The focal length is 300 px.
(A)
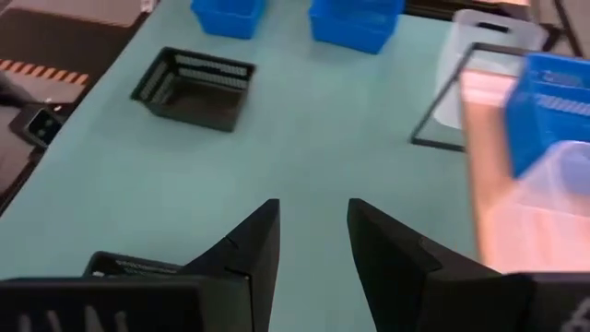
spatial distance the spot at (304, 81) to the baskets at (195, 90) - 18.4 centimeters
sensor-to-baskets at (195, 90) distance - 49.8 centimeters
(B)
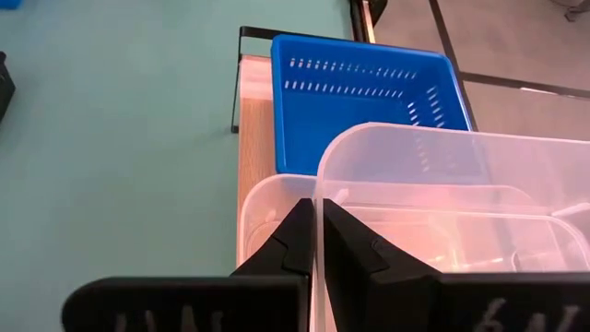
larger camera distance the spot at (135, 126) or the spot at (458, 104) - the spot at (135, 126)
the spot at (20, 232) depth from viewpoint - 32.1 centimeters
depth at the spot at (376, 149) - 14.4 centimeters
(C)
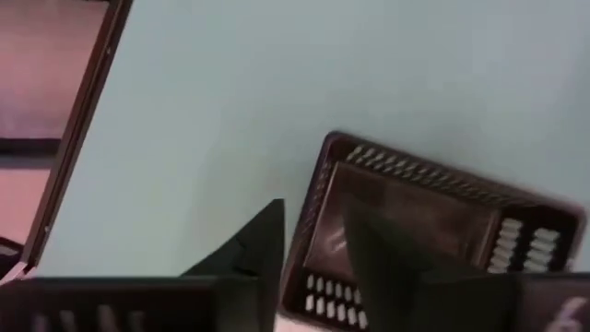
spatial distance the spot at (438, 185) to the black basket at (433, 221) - 3.2 centimeters
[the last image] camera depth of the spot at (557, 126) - 22.0 centimeters
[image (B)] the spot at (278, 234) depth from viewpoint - 7.7 centimeters
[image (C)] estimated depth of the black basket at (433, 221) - 22.0 centimeters
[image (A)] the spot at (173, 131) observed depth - 45.8 centimeters
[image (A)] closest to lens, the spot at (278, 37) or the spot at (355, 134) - the spot at (355, 134)
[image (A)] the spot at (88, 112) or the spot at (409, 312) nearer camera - the spot at (409, 312)
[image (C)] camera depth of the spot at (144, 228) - 22.8 centimeters
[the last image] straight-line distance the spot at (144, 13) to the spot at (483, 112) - 26.3 centimeters
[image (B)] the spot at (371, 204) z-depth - 17.0 centimeters
